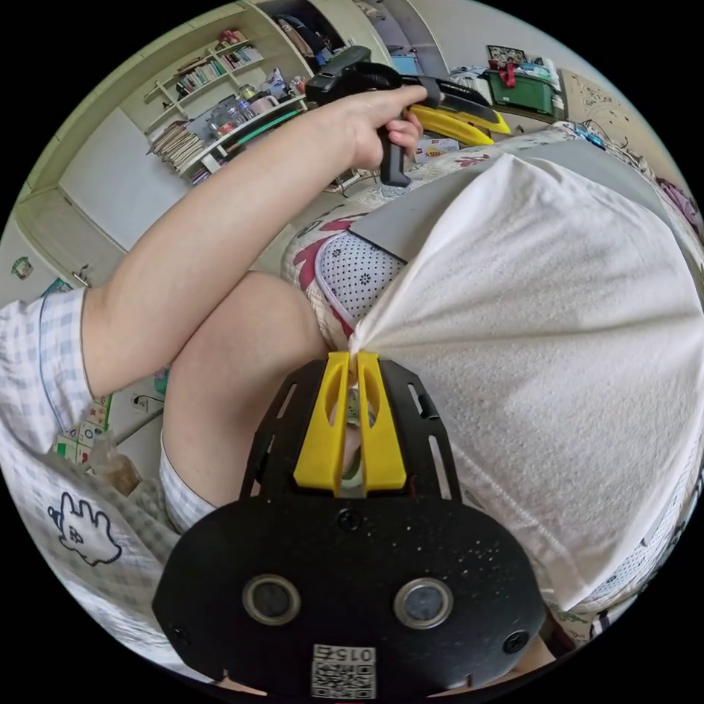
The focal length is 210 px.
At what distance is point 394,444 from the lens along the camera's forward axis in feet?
0.225

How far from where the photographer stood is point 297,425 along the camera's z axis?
0.075 m

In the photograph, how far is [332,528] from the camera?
0.041 m

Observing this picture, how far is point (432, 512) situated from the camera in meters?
0.043

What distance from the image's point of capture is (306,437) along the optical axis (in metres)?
0.071

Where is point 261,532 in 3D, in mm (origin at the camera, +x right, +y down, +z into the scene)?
(-23, 45, 38)

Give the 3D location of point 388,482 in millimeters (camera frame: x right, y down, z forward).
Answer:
(12, 40, 57)

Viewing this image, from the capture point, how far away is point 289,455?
0.064m

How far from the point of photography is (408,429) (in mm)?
73

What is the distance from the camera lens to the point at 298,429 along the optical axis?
2.88 inches

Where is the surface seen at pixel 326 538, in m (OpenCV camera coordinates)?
(-0.006, 0.045, 0.039)

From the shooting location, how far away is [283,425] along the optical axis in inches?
2.93
